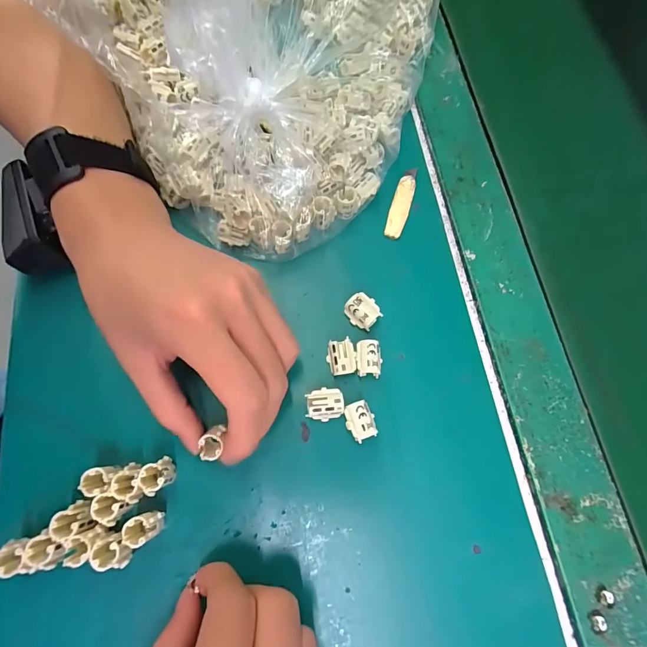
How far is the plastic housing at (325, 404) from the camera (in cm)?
22.9
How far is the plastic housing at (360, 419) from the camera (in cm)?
22.7
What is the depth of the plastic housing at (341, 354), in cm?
23.7
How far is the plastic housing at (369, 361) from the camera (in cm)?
23.9
